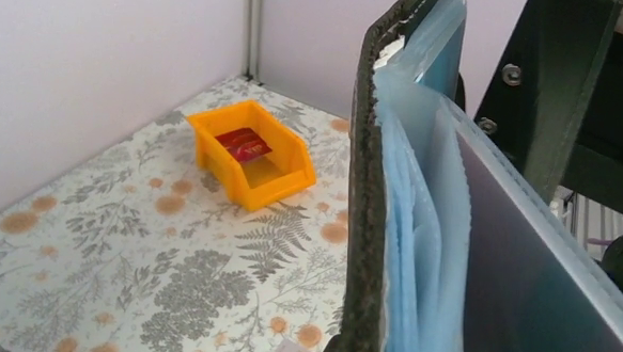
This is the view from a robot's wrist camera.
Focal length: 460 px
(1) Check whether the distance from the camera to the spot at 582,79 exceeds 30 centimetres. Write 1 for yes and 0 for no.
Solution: 0
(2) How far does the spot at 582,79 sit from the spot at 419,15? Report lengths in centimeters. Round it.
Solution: 5
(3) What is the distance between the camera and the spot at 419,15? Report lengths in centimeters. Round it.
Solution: 10
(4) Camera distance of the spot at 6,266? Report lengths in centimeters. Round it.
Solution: 58
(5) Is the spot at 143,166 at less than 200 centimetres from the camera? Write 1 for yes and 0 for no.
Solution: 1
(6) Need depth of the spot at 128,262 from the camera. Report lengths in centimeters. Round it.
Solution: 60
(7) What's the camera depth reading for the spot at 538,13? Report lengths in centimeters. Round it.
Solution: 12
